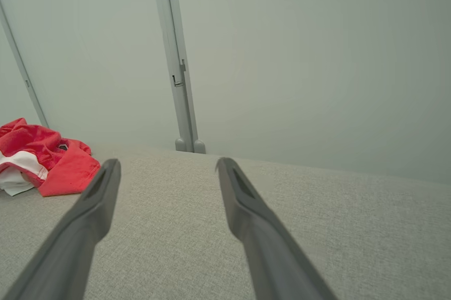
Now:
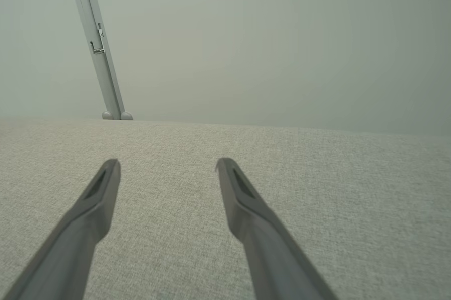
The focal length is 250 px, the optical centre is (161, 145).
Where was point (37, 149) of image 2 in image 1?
[151, 184]
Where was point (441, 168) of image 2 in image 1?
out of view
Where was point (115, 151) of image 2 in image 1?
hidden
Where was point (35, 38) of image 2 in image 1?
[119, 69]
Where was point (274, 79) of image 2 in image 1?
[370, 120]
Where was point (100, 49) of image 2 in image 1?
[181, 82]
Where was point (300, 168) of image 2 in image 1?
[442, 235]
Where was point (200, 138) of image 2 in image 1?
[316, 188]
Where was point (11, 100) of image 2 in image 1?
[89, 121]
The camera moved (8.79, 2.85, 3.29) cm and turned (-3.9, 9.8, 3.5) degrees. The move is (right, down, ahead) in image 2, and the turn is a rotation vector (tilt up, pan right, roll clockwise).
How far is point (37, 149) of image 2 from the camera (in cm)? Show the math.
In image 1: (151, 184)
Lens distortion: small
With the camera's turn undone = (151, 184) rotated by (3.9, -9.8, -3.5) degrees = (110, 169)
Disparity in x = 110 - 37 = 73 px
Pixels from centre = 110 - 161 = -51 px
Depth = (focal length * move right - pixels from centre * move ahead) / disparity = (250 * 8.79 - (-51) * 3.29) / 73 = (2197.5 - (-167.79)) / 73 = 2365.29 / 73 = 32.4 cm
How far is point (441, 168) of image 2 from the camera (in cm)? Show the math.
In image 1: out of view, so can't triangulate
Depth by eye: about 18.8 cm
